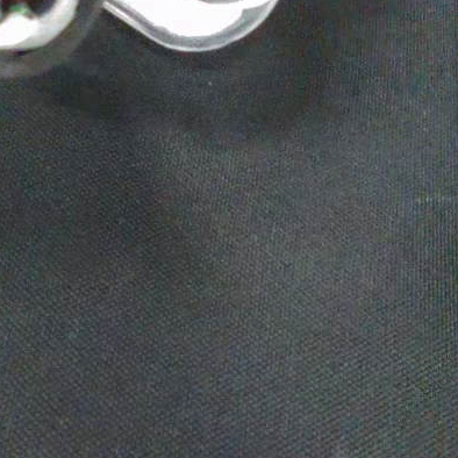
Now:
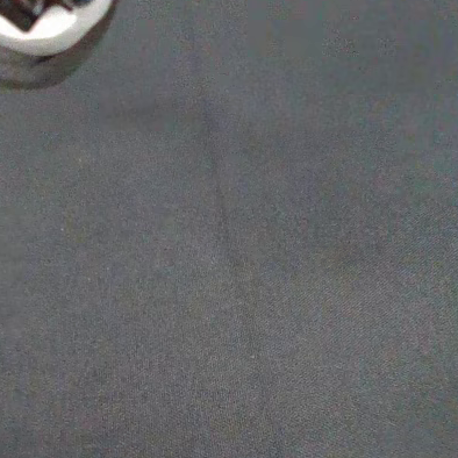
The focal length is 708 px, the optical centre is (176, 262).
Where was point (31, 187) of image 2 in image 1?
out of view
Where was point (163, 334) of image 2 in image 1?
[310, 220]
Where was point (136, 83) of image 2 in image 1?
out of view
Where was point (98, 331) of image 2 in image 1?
[201, 185]
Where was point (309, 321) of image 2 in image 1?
out of view
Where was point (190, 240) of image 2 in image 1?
[386, 62]
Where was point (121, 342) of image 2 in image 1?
[237, 215]
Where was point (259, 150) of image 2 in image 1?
out of view
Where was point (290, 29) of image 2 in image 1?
out of view
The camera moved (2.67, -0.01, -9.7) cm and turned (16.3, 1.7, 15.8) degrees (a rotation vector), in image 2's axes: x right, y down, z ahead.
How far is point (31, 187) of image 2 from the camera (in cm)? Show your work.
In image 1: out of view, so can't triangulate
Depth ~ 26.9 cm
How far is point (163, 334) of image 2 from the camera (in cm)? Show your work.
In image 1: (310, 220)
Lens distortion: small
With the camera's turn undone = (310, 220) rotated by (-16.3, -1.7, -15.8) degrees = (302, 388)
Parallax in x = 302 - 163 = 139 px
Pixels from centre = 302 - 176 = 126 px
Depth = (focal length * move right - pixels from centre * move ahead) / parallax = (708 * 2.67 - 126 * (-9.7)) / 139 = (1890.36 - (-1222.2)) / 139 = 3112.56 / 139 = 22.4 cm
